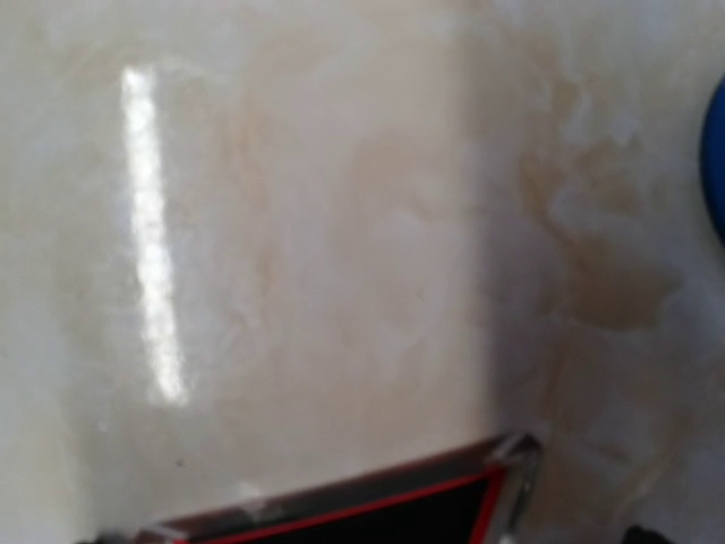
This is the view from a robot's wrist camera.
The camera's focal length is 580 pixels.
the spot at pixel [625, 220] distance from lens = 4 inches.
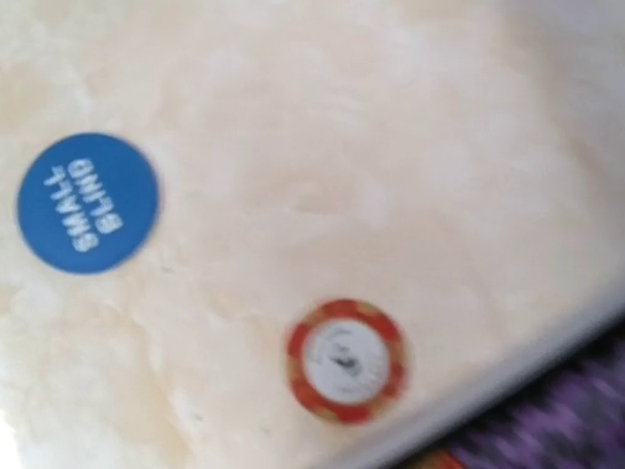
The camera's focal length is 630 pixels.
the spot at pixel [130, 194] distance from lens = 8 inches.
